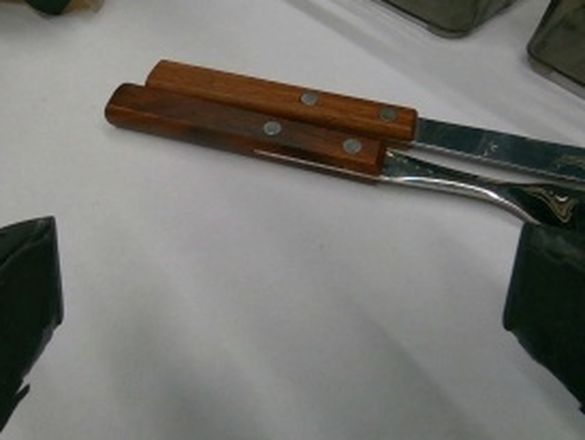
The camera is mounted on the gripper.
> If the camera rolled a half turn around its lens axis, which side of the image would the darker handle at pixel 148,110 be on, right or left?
Right.
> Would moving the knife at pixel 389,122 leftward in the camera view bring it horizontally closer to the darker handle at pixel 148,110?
Yes.
